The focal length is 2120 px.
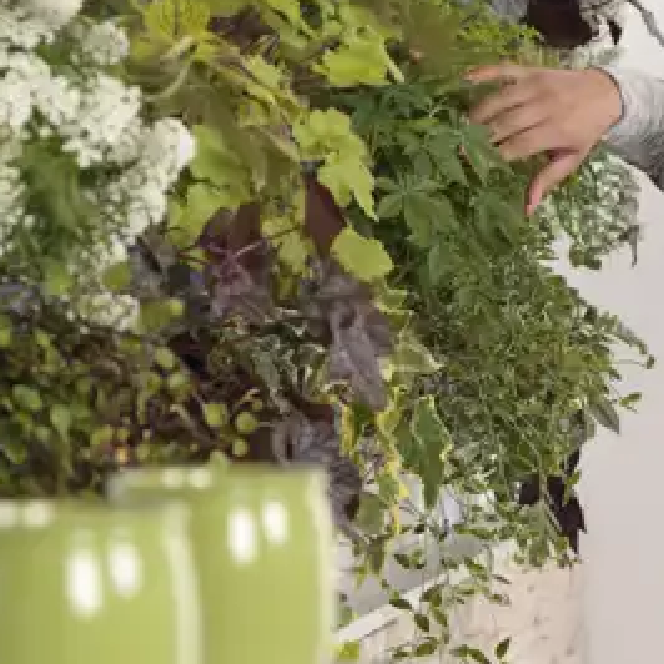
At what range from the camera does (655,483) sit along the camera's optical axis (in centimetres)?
345

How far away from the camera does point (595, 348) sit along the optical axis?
7.06 feet

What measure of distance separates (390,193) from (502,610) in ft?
4.12

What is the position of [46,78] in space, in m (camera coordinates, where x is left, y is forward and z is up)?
(0.17, 1.25, 0.15)

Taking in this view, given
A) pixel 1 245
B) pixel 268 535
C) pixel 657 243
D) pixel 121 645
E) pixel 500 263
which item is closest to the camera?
pixel 121 645

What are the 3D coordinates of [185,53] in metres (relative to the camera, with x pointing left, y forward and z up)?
(0.10, 1.49, 0.19)

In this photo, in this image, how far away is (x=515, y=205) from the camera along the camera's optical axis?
1977mm

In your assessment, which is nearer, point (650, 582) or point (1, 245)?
point (1, 245)

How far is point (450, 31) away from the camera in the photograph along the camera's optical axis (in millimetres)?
1741

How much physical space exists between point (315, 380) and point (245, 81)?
0.22m

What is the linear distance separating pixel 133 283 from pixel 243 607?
18.9 inches

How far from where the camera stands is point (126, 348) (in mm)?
1341

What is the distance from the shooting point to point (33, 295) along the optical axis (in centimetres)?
135

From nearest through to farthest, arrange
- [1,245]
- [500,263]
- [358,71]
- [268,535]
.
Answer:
1. [268,535]
2. [1,245]
3. [358,71]
4. [500,263]

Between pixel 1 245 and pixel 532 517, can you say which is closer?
pixel 1 245

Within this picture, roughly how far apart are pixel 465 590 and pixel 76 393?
0.91 meters

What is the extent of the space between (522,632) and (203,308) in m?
1.61

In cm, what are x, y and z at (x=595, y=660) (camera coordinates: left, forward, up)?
(-44, 351, -55)

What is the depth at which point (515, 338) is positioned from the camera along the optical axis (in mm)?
1976

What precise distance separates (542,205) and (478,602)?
0.77m

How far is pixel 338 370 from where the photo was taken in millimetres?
1553

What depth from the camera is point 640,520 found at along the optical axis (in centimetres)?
346

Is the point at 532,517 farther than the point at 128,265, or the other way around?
the point at 532,517
